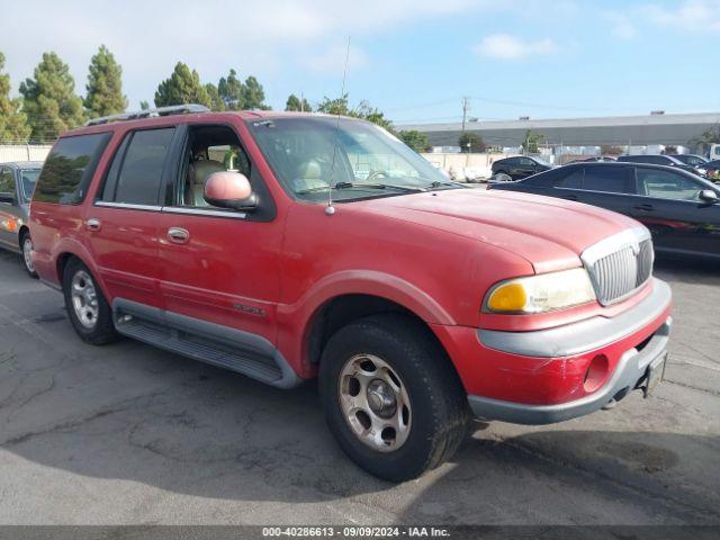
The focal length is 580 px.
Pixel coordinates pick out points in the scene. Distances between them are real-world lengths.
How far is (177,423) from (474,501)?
1971 mm

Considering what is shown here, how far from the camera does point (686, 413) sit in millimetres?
3779

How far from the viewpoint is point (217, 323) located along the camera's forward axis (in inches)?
149

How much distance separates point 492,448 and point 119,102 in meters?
40.8

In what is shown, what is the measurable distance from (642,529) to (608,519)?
147 millimetres

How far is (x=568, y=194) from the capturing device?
9047 mm

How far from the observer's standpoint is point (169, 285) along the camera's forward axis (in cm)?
406

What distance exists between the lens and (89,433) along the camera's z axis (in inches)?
142

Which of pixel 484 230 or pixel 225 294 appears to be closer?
pixel 484 230

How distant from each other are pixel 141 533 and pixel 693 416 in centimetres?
335

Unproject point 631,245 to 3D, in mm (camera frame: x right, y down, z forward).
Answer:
(1478, -132, 3137)

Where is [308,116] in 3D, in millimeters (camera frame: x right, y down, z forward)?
(-365, -1095, 4109)

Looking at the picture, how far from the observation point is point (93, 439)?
3.54 meters

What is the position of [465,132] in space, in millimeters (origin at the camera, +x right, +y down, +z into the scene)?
(14208, -18615, 77875)

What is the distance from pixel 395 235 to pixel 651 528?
5.82ft

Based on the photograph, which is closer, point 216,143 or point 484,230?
point 484,230

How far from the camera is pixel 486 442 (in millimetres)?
3412

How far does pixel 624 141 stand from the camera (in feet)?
242

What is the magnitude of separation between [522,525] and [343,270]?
147 cm

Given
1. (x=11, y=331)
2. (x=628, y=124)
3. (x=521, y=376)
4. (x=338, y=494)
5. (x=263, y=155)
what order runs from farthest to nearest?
(x=628, y=124)
(x=11, y=331)
(x=263, y=155)
(x=338, y=494)
(x=521, y=376)

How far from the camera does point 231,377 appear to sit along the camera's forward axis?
14.8 ft

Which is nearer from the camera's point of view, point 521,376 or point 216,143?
point 521,376

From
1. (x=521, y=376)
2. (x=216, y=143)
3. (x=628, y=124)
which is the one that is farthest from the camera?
(x=628, y=124)
